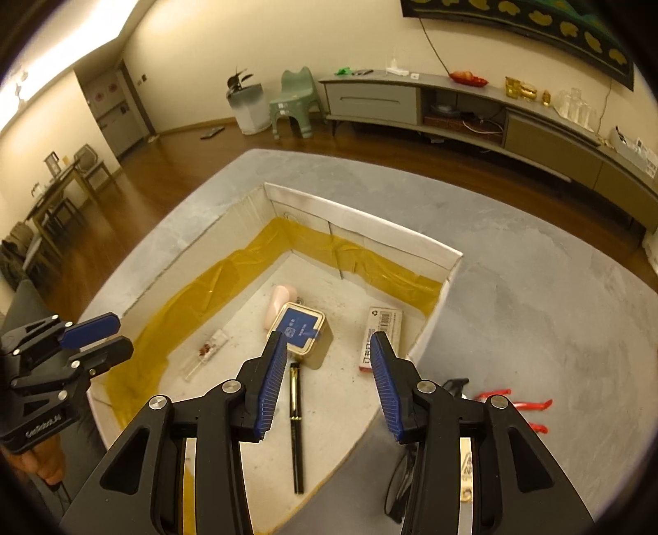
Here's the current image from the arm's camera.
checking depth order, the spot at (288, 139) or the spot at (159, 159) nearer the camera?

The spot at (288, 139).

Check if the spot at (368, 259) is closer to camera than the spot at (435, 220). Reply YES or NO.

YES.

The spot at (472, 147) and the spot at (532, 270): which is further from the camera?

The spot at (472, 147).

